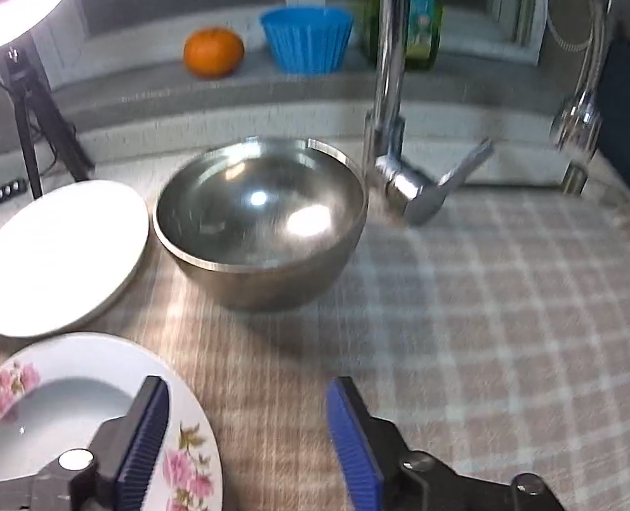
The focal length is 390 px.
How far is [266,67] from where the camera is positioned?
453 mm

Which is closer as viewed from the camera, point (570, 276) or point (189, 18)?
point (570, 276)

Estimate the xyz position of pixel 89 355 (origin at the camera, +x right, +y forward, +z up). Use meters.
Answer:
(-0.148, 0.223, -0.066)

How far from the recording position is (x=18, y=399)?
0.198 metres

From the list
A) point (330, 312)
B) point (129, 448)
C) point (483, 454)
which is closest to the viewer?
point (129, 448)

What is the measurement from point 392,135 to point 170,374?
259 mm

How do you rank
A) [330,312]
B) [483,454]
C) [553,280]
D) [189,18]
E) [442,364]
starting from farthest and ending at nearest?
[189,18], [553,280], [330,312], [442,364], [483,454]

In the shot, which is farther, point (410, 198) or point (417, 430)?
point (410, 198)

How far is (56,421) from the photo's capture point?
206 millimetres

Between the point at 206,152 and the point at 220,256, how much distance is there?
0.289ft

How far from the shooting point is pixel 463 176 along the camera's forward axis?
0.312 metres

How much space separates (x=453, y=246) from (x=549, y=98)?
0.350 m

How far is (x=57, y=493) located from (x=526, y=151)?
0.605m

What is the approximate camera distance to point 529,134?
1.636 ft

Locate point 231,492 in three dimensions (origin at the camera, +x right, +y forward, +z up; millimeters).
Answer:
(-44, 195, -138)

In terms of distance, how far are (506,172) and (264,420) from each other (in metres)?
0.421

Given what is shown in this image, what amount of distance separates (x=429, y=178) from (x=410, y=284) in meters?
0.090

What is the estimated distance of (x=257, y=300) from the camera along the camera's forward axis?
0.795 feet

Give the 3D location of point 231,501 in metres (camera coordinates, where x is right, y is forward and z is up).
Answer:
(-0.043, 0.191, -0.143)

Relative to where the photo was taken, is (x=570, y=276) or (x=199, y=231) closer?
(x=199, y=231)

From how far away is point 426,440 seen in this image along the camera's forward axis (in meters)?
0.221

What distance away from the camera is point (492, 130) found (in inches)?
19.44

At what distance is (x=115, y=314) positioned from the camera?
26.9 centimetres
